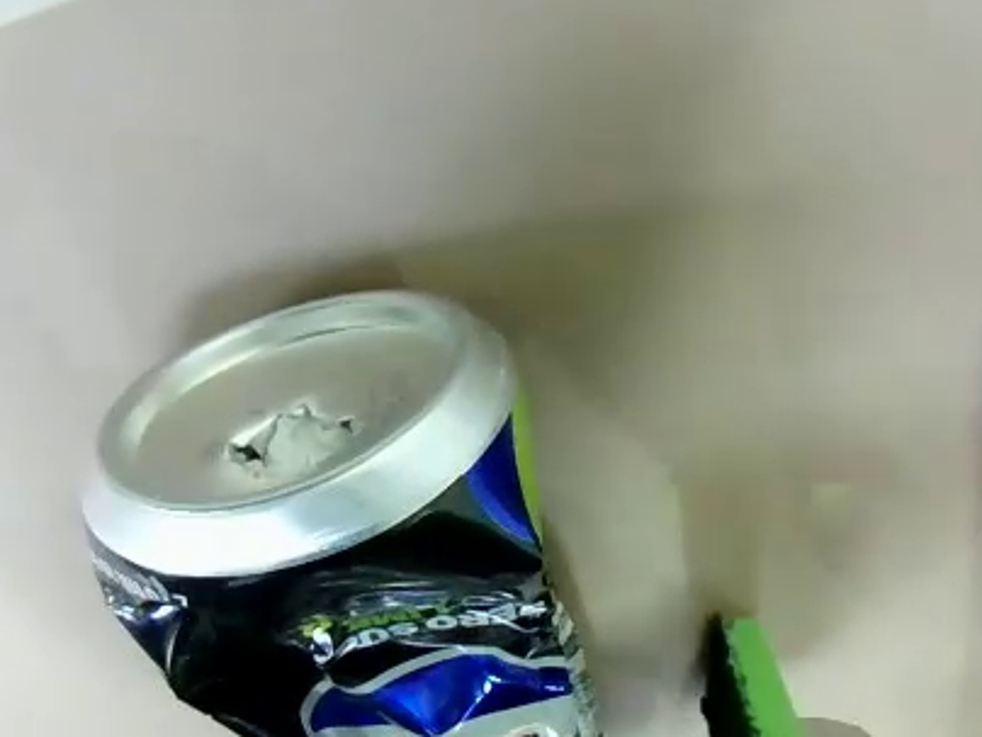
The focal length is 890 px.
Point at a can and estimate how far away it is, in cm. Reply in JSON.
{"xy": [314, 529], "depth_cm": 8.7}
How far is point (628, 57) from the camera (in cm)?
9.9
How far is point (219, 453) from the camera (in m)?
0.097
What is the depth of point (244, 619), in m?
0.091
